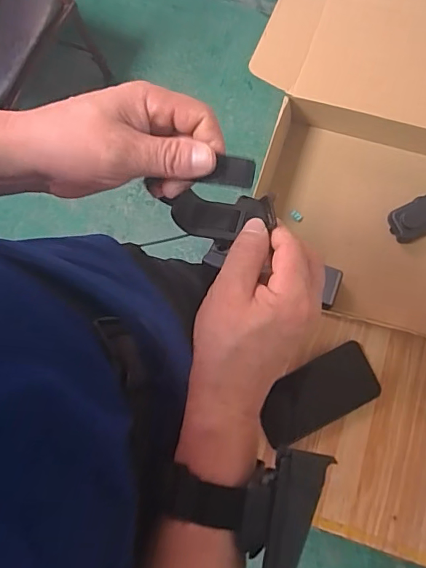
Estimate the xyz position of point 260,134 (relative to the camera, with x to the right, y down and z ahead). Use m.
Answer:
(0.157, -0.486, 1.377)

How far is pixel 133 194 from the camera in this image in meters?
1.41

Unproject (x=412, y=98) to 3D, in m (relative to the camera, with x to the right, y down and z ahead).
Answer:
(0.285, -0.269, 0.580)

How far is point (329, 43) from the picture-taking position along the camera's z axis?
64.2cm

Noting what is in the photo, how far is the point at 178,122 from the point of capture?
30.1 centimetres

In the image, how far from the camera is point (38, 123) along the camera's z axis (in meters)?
0.30

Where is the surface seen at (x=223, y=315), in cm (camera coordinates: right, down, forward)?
(1.1, 1.4, 32.0)

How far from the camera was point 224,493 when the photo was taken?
324 mm

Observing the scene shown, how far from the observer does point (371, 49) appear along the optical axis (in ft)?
2.09

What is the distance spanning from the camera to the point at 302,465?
307 mm

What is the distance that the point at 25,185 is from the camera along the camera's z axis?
0.34 meters

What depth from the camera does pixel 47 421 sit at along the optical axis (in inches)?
10.62
